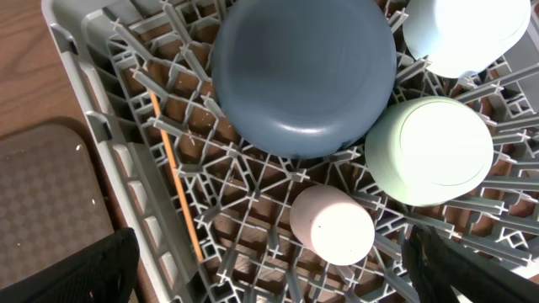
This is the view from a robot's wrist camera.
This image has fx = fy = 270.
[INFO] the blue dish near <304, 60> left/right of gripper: right
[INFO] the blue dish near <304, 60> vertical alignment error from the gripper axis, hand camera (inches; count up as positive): 1.7
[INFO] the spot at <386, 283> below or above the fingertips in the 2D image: below
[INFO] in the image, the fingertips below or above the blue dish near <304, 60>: below
